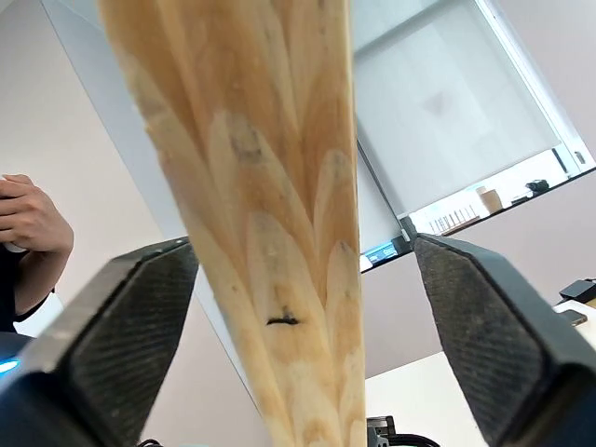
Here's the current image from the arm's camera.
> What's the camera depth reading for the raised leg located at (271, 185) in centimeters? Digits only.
6.5
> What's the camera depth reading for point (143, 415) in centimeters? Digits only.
6.9
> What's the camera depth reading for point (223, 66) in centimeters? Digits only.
5.2
